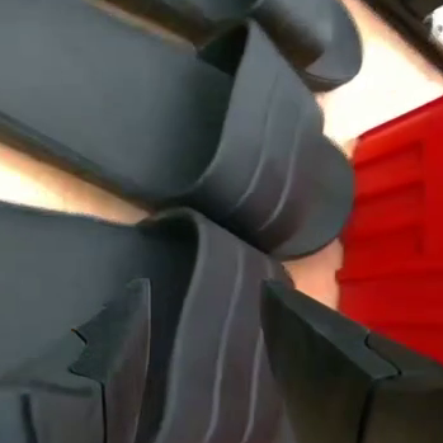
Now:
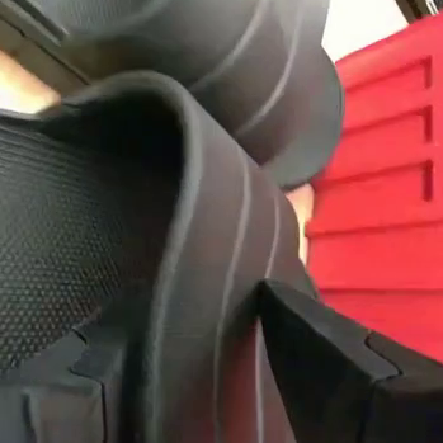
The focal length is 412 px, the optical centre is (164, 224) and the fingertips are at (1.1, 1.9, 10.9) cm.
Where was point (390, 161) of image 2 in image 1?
[396, 223]
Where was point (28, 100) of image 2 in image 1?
[135, 220]
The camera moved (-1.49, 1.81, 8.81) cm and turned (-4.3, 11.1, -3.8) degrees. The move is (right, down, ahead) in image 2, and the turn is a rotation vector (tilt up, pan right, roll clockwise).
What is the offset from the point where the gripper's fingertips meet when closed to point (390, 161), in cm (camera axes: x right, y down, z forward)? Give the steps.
In image 1: (396, 223)
Lens distortion: small
Corrected for the turn = (396, 223) rotated by (4.3, -11.1, 3.8) degrees = (301, 205)
Parallax in x = 301 - 390 = -89 px
Pixels from centre = 301 - 164 = 137 px
Depth = (focal length × move right - pixels from centre × move ahead) / parallax = (412 × (-1.49) - 137 × 8.81) / (-89) = (-613.88 - 1206.97) / (-89) = -1820.85 / (-89) = 20.5 cm
Right of the camera = (x - centre x) × depth / focal length = (390 - 164) × 20.5 / 412 = 11.2 cm
Down from the camera = (y - centre y) × depth / focal length = (161 - 224) × 20.5 / 412 = -3.1 cm
Offset = (right, down, depth) - fingertips = (11.2, -3.1, 20.5) - (1.1, 1.9, 10.9) = (10.1, -5.0, 9.6) cm
If I closed now, would that point be between the fingertips? no
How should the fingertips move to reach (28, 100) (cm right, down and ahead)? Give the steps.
In image 1: (135, 220)
Lens distortion: small
Corrected for the turn = (135, 220) rotated by (4.3, -11.1, 3.8) degrees = (54, 184)
Parallax in y = 184 - 100 = 84 px
Pixels from centre = 184 - 224 = -40 px
Depth = (focal length × move down - pixels from centre × move ahead) / parallax = (412 × 1.81 - (-40) × 8.81) / 84 = (745.72 - (-352.4)) / 84 = 1098.12 / 84 = 13.1 cm
Right of the camera = (x - centre x) × depth / focal length = (28 - 164) × 13.1 / 412 = -4.3 cm
Down from the camera = (y - centre y) × depth / focal length = (100 - 224) × 13.1 / 412 = -3.9 cm
Offset = (right, down, depth) - fingertips = (-4.3, -3.9, 13.1) - (1.1, 1.9, 10.9) = (-5.4, -5.8, 2.2) cm
If I closed now, would that point be between the fingertips? no
